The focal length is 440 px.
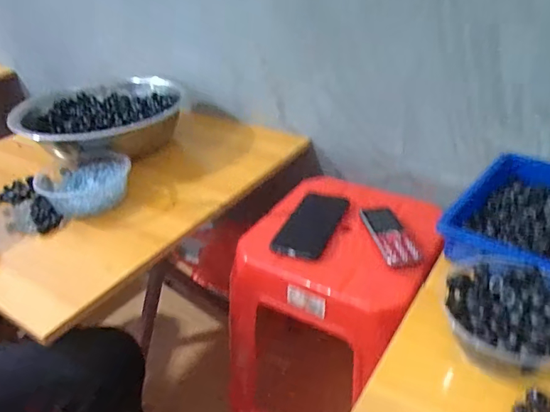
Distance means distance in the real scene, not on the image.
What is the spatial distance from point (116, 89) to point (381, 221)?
2.307ft

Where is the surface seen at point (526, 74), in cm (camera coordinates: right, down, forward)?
(36.5, -19.2, 64.1)

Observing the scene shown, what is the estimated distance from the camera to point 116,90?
41.01 inches

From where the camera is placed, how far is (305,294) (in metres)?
0.624

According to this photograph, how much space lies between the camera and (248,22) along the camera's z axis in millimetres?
897

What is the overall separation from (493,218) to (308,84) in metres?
0.443

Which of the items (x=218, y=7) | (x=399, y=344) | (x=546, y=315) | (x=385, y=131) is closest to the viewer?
(x=546, y=315)

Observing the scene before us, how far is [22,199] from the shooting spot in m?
0.787

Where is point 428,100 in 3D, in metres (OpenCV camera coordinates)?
(0.257, -0.177, 0.744)

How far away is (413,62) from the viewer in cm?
73.6

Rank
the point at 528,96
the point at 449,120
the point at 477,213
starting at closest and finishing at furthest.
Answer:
the point at 477,213 < the point at 528,96 < the point at 449,120

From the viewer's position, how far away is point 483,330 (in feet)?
1.304

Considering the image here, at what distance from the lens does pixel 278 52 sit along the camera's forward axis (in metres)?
0.879

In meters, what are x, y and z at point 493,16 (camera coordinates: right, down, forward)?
(0.313, -0.271, 0.636)

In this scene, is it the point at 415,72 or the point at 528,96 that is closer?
the point at 528,96

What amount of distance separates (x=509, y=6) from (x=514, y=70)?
0.089 m

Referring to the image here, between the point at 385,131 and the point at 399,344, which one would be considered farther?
the point at 385,131

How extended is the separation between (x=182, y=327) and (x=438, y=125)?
844 mm

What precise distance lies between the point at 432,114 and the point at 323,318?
15.44 inches

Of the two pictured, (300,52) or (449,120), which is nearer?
(449,120)

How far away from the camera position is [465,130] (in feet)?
2.369

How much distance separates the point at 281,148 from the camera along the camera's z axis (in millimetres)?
886

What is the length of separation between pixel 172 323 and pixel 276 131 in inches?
23.98
